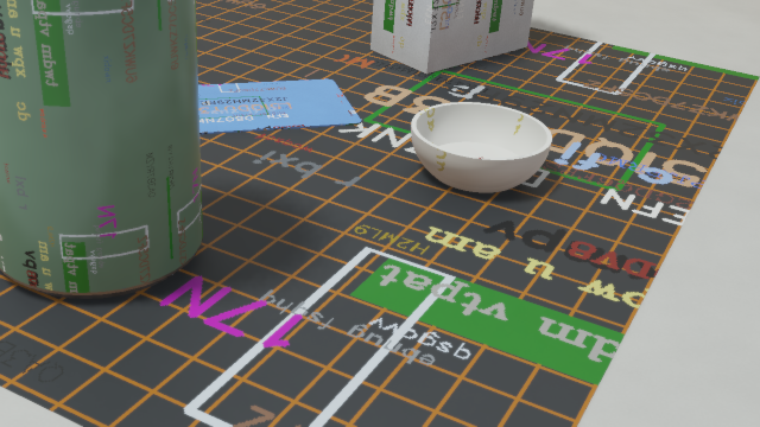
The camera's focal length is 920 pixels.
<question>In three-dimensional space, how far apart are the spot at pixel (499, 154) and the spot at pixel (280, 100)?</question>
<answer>0.11 meters</answer>
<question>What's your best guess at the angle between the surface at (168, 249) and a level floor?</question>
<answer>90°</answer>
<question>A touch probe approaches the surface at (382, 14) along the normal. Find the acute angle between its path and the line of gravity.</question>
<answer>90°</answer>
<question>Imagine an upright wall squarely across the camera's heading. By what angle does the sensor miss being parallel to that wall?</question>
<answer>29°</answer>
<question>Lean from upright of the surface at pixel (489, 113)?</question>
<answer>7°</answer>
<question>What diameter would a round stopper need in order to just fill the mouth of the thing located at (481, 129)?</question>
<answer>0.05 meters</answer>
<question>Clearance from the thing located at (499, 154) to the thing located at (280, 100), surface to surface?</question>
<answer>0.04 meters</answer>
